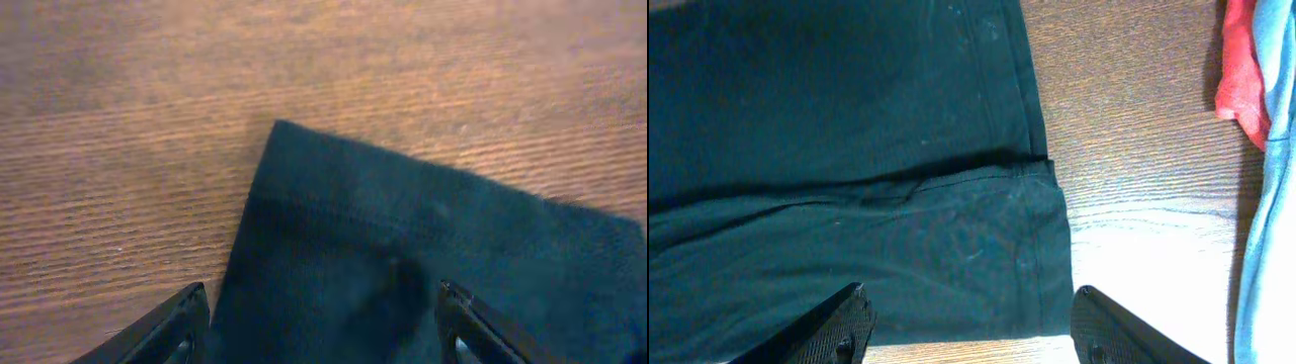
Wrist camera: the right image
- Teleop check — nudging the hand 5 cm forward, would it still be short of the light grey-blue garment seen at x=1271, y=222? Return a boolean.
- True
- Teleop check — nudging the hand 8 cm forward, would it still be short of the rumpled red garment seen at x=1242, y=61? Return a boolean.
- True
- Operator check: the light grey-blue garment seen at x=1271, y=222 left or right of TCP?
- Right.
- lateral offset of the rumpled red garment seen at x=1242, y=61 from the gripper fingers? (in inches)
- 6.1 in right.
